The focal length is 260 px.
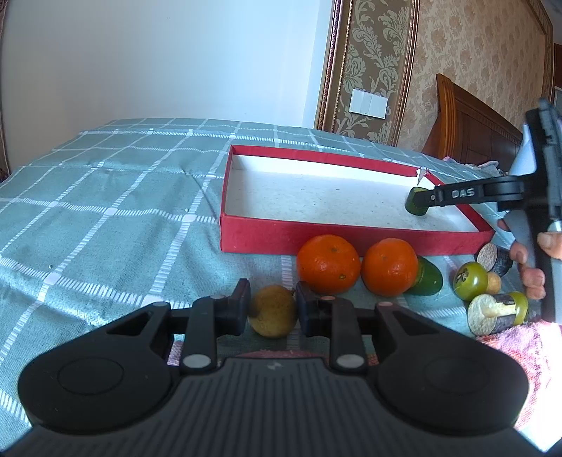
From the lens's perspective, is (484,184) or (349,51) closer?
(484,184)

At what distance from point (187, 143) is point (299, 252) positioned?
1.138 ft

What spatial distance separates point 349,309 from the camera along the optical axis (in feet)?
0.294

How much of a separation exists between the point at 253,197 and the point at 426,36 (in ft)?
3.922

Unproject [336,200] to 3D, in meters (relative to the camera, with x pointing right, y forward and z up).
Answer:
(0.075, 0.304, 0.026)

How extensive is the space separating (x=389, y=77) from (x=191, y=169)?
89.3cm

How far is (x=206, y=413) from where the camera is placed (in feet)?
0.136

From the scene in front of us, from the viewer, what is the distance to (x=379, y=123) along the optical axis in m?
0.924

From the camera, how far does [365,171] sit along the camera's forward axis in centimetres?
37.1

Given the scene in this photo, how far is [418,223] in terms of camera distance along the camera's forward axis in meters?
0.289

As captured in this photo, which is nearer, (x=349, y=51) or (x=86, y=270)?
(x=86, y=270)

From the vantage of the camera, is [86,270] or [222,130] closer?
[86,270]

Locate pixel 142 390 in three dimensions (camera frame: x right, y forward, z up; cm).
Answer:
(-3.0, 4.5, -3.8)

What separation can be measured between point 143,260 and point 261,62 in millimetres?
823

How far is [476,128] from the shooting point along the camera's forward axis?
1.044 m

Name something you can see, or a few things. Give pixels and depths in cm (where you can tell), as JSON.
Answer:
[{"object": "green round fruit", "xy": [470, 280], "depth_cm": 16.7}, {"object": "shallow red box", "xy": [275, 235], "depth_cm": 19.3}, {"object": "wooden headboard", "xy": [470, 130], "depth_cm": 102.7}, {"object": "pink towel", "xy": [519, 348]}, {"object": "small yellow-brown round fruit", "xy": [273, 311], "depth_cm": 12.5}]

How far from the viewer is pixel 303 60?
0.800 metres

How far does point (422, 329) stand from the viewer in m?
0.073
